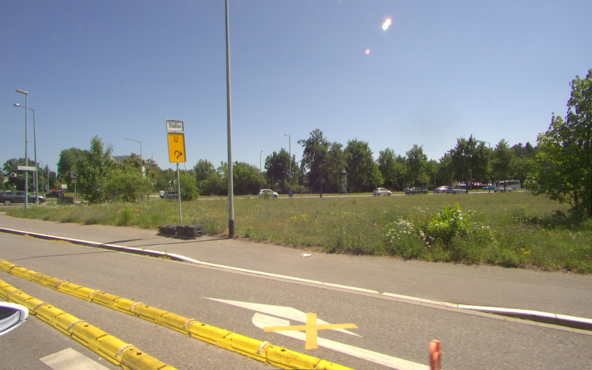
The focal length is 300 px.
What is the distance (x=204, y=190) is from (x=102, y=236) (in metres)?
68.0

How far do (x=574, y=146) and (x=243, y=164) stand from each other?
228 feet

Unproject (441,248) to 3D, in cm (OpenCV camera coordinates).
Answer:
(300, 116, 626)

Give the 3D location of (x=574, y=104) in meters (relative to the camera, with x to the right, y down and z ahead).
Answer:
(9.42, -2.78, 10.24)

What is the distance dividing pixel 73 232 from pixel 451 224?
12.2m

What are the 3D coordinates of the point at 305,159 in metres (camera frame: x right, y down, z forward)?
(1.42, -4.89, 48.95)

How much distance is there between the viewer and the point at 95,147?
27.3 metres

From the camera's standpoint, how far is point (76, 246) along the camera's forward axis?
8.61m

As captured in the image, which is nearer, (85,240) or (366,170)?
(85,240)

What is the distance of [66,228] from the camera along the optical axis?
11.9 metres

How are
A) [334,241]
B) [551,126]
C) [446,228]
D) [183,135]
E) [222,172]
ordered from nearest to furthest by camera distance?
[446,228] → [334,241] → [183,135] → [551,126] → [222,172]

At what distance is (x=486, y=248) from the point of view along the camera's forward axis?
6054mm

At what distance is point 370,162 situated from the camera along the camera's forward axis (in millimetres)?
75519

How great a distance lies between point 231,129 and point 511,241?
754cm

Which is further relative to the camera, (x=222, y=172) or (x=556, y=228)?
(x=222, y=172)

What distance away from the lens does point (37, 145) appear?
102 feet

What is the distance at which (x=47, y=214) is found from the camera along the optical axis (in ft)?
51.8

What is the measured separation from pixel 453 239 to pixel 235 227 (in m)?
6.13

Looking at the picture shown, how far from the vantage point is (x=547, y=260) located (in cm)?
548

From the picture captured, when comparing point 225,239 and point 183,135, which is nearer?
point 225,239

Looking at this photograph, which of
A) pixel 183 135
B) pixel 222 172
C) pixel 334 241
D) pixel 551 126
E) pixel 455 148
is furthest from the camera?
pixel 222 172

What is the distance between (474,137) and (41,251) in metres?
62.0

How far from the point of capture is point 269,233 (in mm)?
9017
